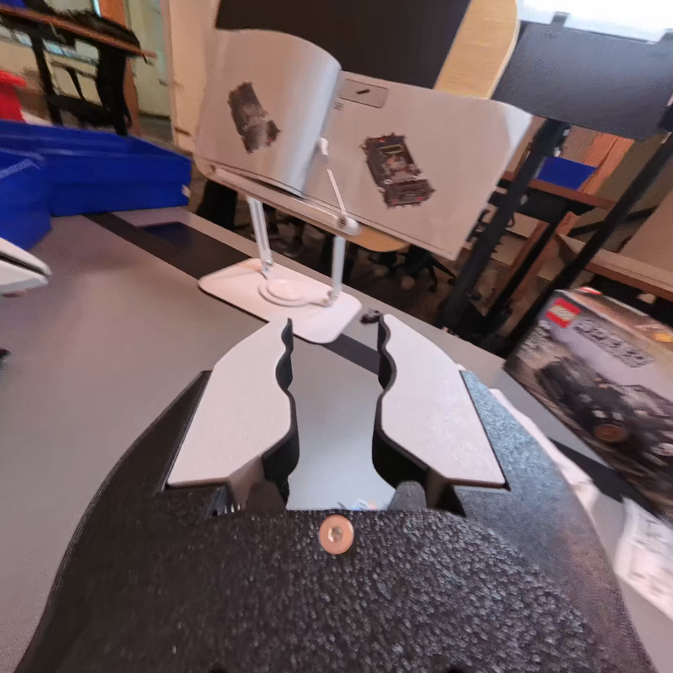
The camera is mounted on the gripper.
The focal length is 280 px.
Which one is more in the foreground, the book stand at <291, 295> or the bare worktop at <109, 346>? The bare worktop
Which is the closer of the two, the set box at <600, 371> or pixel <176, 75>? The set box at <600, 371>
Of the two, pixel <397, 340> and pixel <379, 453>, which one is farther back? Pixel <397, 340>
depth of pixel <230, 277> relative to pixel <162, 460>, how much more 15 inches
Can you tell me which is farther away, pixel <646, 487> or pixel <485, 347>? Pixel <485, 347>
